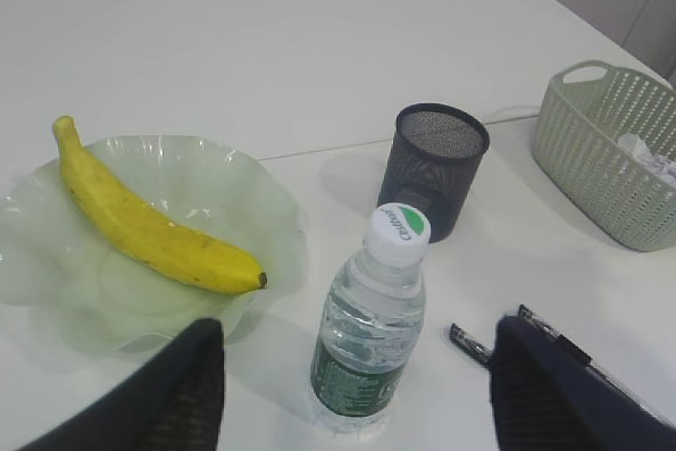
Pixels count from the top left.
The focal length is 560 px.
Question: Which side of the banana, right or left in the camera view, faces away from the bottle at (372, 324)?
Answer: Left

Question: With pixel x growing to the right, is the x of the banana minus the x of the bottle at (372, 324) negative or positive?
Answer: Negative

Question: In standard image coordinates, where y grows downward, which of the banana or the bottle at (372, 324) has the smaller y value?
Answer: The banana

